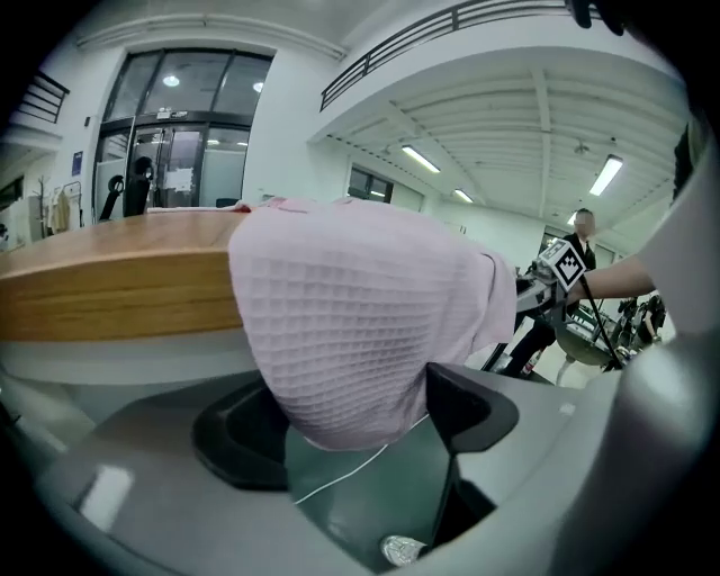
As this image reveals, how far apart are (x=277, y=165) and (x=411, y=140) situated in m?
2.731

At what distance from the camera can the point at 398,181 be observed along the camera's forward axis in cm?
484.6

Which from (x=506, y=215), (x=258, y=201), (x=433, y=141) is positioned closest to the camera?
(x=433, y=141)

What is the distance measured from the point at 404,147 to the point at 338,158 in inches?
69.29

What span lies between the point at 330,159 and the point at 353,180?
3.453ft

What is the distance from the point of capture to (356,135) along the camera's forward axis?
2.956 meters

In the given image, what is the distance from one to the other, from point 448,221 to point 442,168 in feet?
9.489

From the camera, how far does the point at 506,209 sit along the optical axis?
4.394m

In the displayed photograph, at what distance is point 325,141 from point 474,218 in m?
5.513

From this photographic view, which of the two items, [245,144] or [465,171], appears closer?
[245,144]

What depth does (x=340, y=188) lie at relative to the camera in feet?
12.782

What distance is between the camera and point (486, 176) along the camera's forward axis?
3.091m

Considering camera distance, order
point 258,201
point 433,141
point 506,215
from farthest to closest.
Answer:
point 506,215, point 258,201, point 433,141

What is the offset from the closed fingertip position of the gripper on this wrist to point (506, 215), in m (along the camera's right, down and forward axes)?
(5.040, -2.413, 4.314)

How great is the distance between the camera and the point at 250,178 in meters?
2.696

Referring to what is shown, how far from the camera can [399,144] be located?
2971 mm

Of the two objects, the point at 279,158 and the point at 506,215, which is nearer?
the point at 279,158

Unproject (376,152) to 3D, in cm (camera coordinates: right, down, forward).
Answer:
(46.8, -339.6, 368.7)

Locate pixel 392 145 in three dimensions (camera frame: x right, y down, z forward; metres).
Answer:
(0.761, -3.119, 3.132)

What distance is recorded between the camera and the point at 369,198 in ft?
15.924

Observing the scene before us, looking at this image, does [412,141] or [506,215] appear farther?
[506,215]

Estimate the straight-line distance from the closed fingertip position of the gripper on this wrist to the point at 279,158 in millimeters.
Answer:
4143

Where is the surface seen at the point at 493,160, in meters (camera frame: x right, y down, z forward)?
(2.627, -2.425, 2.318)

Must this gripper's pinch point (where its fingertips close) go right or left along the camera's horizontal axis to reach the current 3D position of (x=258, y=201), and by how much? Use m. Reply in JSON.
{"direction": "left", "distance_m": 2.043}

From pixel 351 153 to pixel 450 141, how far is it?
236.8 centimetres

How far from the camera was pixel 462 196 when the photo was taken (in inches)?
169.36
